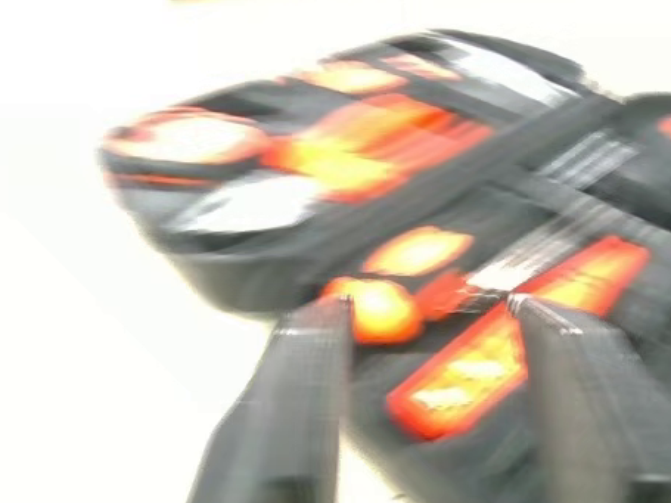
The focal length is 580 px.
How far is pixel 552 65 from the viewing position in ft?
1.077

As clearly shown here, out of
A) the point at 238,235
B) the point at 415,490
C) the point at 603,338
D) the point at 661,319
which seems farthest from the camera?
the point at 238,235

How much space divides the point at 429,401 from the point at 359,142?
0.141 meters

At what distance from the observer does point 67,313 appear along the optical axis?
219 millimetres

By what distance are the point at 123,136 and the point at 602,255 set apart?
20.7cm

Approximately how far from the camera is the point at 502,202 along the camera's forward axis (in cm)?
22.2

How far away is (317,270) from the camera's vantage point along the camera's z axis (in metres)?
0.194

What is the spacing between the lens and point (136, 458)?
164mm

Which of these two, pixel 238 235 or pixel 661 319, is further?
pixel 238 235

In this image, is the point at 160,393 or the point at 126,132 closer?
the point at 160,393

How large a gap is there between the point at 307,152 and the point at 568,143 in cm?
11.6

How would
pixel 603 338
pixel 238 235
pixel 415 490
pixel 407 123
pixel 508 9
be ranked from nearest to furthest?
1. pixel 603 338
2. pixel 415 490
3. pixel 238 235
4. pixel 407 123
5. pixel 508 9

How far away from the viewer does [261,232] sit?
214 mm

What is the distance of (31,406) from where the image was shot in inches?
7.19

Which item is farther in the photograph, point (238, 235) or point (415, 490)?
point (238, 235)

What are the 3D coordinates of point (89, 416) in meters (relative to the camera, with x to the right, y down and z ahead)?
(-0.073, 0.049, 0.178)

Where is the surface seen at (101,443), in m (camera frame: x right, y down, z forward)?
(-0.066, 0.055, 0.169)

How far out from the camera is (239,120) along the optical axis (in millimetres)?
285

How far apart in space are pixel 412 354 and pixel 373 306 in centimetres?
2.0

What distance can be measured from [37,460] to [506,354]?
0.439ft

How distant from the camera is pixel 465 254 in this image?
0.651 ft

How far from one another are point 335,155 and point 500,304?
104 millimetres

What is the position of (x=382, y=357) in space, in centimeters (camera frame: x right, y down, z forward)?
(1.4, 3.2, 17.4)
